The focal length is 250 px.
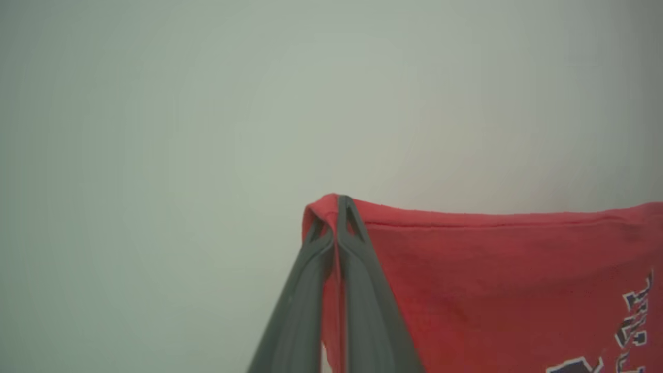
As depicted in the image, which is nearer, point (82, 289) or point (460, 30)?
point (82, 289)

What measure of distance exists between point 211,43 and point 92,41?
0.470ft

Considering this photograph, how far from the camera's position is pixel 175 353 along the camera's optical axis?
23.1 centimetres

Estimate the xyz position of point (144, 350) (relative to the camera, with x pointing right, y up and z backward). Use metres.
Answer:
(-0.174, -0.142, -0.224)

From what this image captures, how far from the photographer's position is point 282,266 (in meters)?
0.255

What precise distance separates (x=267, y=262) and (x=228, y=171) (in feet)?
0.319

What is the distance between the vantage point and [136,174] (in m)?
0.219

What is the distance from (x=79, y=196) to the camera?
20.8cm

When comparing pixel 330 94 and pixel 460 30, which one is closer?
pixel 330 94

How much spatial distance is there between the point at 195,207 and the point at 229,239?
0.142 feet

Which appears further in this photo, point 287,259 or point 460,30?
point 460,30

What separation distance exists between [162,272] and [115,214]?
6.6 cm

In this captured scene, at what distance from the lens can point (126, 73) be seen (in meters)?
0.269

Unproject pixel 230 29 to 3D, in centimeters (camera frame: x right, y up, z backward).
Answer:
(-11.1, 18.4, -26.9)

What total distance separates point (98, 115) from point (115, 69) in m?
0.061

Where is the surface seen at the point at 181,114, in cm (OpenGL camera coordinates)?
(-14.8, 8.2, -24.3)

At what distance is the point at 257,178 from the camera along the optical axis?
0.803ft

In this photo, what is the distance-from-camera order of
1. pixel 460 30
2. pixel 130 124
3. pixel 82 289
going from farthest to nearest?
pixel 460 30, pixel 130 124, pixel 82 289

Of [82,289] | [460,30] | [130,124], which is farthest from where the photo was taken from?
[460,30]

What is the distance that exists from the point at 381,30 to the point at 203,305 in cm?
38.4

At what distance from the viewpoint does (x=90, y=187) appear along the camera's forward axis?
0.692 feet

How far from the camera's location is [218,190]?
23.6 cm

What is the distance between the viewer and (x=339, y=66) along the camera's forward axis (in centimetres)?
27.7
